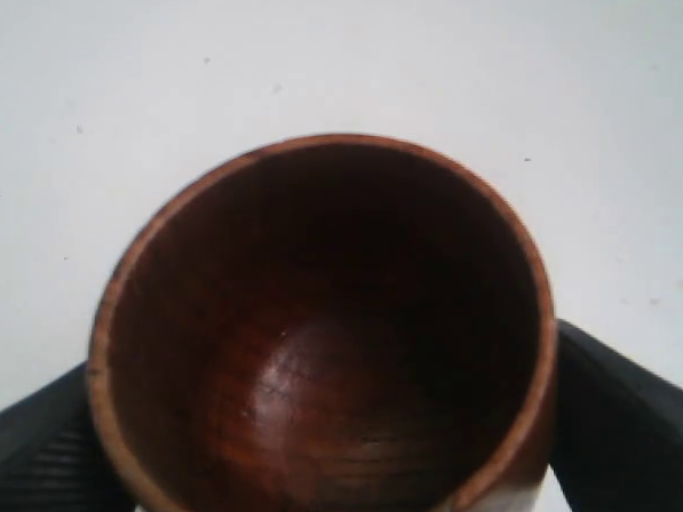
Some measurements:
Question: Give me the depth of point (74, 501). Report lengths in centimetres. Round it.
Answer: 8 cm

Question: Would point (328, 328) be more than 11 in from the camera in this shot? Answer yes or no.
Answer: No

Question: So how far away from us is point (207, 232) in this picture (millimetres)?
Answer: 109 mm

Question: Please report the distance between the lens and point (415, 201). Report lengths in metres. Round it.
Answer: 0.11 m

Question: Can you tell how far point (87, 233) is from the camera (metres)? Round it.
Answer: 0.26 m

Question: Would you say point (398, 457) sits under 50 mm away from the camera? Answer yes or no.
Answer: No

